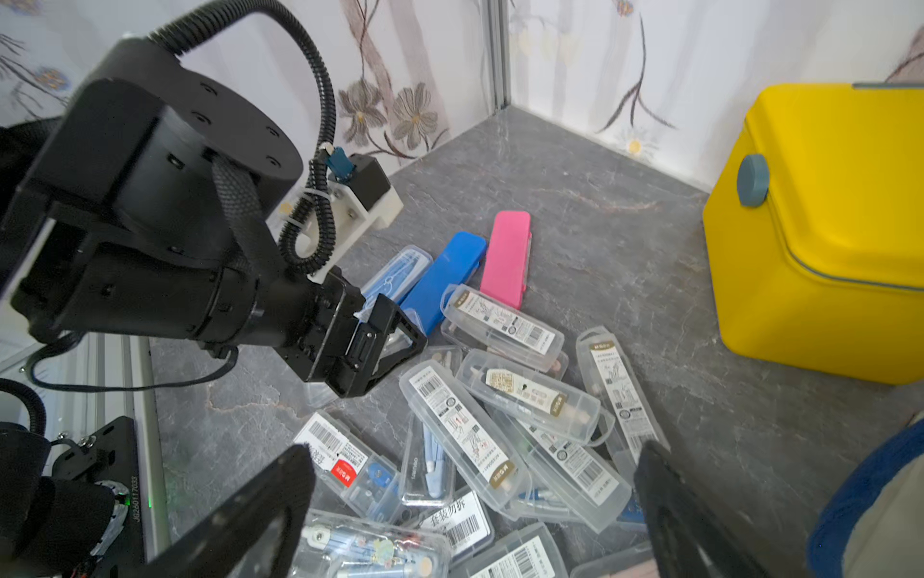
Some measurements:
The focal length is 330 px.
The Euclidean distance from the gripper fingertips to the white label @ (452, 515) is 0.22 m.
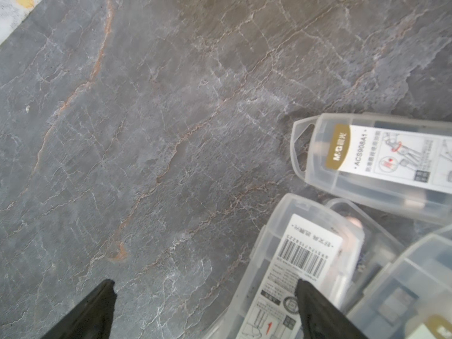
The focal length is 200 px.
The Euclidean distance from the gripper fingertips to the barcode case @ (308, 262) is 0.05 m.
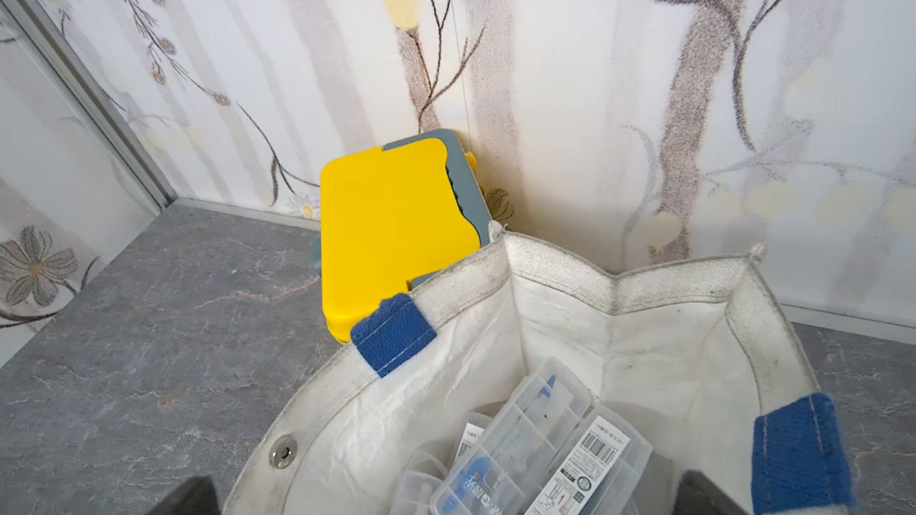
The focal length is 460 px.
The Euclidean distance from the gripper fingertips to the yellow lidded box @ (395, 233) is 0.33 m.
